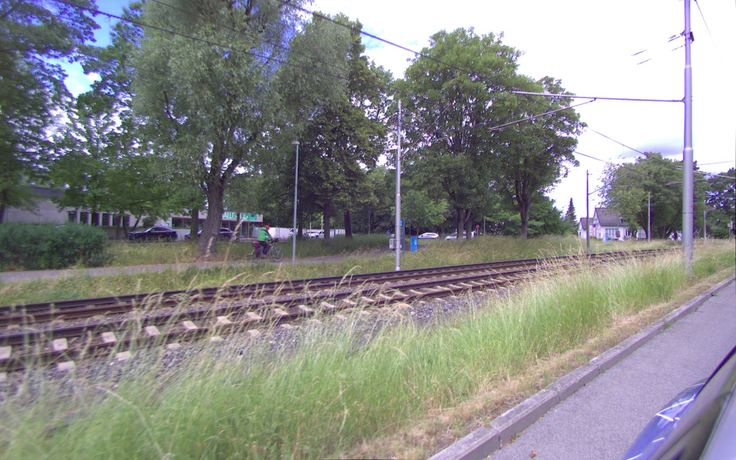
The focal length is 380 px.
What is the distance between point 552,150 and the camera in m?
36.0

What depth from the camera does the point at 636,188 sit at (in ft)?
158

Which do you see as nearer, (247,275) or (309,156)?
(247,275)

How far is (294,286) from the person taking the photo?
41.5 ft

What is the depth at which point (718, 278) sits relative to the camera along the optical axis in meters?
10.9

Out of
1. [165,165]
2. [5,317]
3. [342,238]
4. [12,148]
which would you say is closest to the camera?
[5,317]

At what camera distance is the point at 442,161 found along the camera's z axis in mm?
27135

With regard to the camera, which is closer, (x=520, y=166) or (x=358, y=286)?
(x=358, y=286)

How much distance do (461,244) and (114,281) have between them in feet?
73.2

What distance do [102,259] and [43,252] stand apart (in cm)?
205

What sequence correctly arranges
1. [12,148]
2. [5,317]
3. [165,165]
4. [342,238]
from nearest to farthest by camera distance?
[5,317], [165,165], [12,148], [342,238]

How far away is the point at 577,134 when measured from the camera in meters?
33.9

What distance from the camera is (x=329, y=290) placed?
10.9 m

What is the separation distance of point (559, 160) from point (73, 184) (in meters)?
46.1

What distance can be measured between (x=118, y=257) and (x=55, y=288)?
254 inches

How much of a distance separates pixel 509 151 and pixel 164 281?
1029 inches

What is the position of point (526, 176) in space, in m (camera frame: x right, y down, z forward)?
(15.30, -4.41, 35.72)

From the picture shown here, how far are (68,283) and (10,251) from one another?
5.37 m

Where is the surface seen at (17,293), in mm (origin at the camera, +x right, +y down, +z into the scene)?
(-9800, 1851, 10780)

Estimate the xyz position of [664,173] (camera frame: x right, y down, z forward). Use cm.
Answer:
(4552, -763, 5737)

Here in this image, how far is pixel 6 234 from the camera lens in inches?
574

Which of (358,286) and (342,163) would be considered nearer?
(358,286)

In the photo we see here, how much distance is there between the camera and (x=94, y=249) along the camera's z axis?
1667cm
